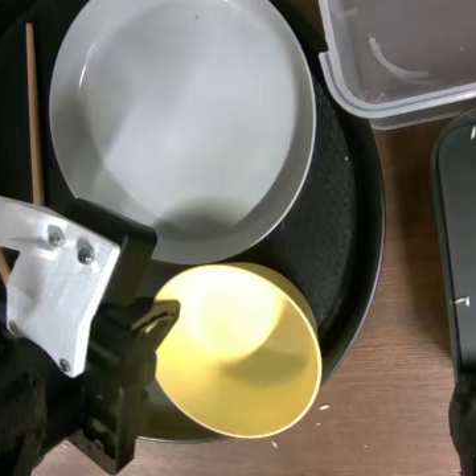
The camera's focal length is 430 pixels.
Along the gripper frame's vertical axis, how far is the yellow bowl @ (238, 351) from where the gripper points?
down by 141 millimeters
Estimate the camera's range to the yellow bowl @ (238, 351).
about 322 millimeters
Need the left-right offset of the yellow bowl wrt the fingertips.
left by 6 millimeters
